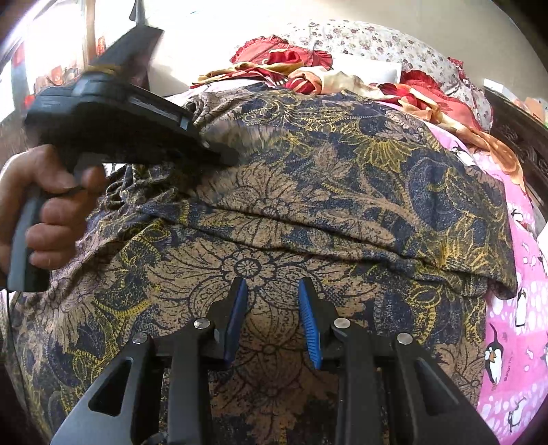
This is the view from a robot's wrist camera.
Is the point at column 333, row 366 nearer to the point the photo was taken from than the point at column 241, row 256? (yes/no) yes
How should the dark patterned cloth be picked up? Pinch an edge and lift gently.
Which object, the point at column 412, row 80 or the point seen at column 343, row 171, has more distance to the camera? The point at column 412, row 80, it's more distant.
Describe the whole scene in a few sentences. A dark cloth with a gold and tan floral pattern is spread out and partly folded over a surface. A hand on the left holds a black gripper-like tool over it, and two black gripper fingers reach in from the bottom. Behind it are red and gold fabrics and a white floral one, with a pink cloth printed with penguins on the right.
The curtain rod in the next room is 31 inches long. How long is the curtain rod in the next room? The curtain rod is 31 inches long.
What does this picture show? A hand holding a black gripper-like tool over a dark, floral-patterned cloth, with more colourful fabrics around it.
